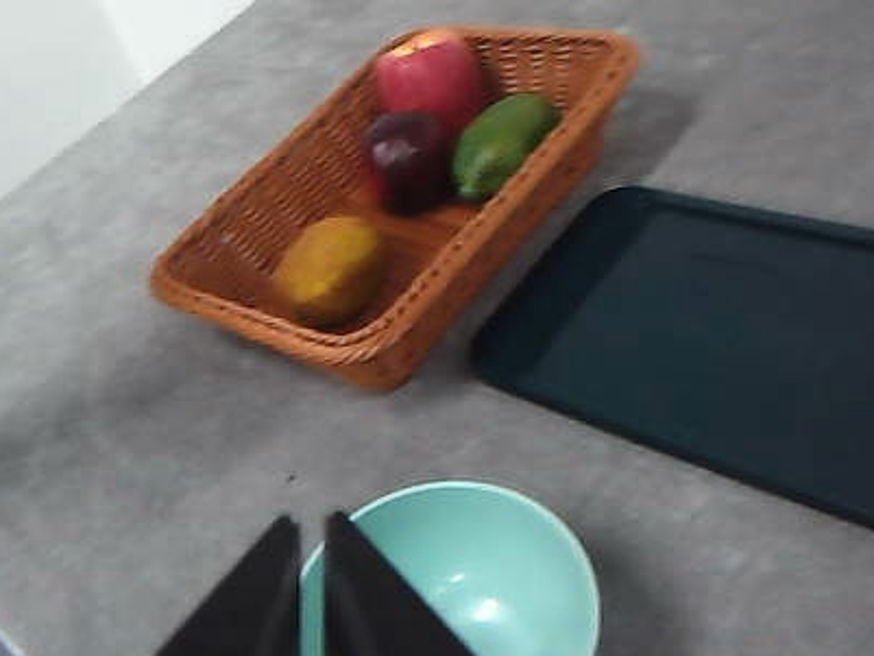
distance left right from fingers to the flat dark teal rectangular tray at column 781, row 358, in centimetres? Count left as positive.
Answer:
-22.0
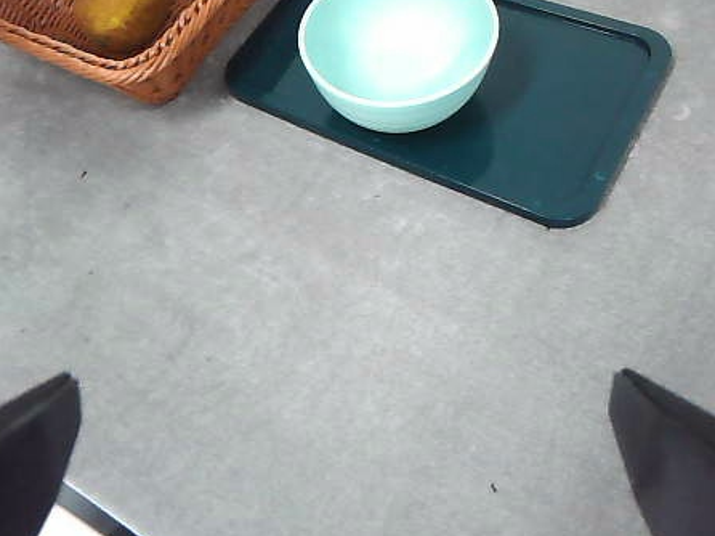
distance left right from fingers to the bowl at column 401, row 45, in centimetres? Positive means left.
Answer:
-3.8
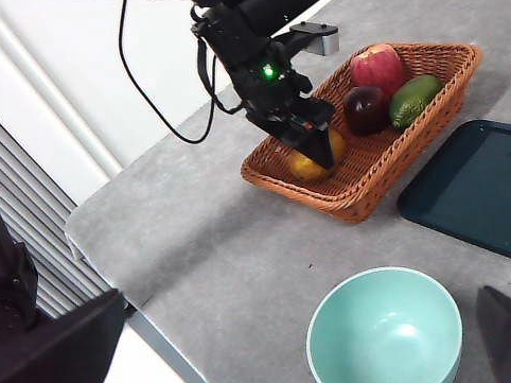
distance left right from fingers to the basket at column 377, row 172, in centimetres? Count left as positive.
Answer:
-8.0
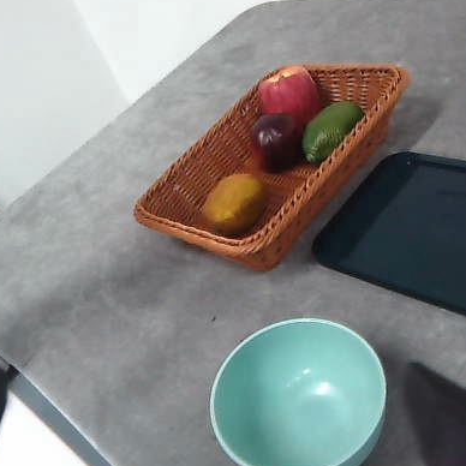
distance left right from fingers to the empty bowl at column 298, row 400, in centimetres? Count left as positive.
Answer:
-6.9
